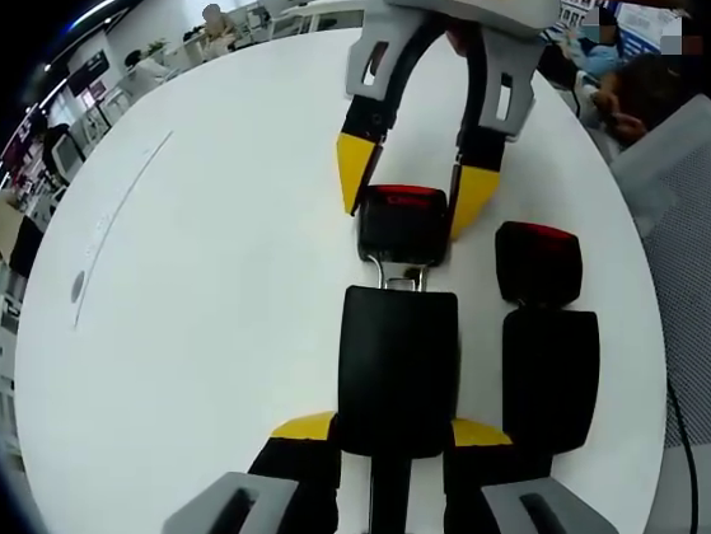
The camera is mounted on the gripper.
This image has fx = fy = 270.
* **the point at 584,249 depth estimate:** 0.149 metres.
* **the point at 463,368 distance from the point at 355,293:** 0.071 metres.
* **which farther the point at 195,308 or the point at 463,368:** The point at 195,308.
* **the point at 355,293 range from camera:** 0.118 metres.
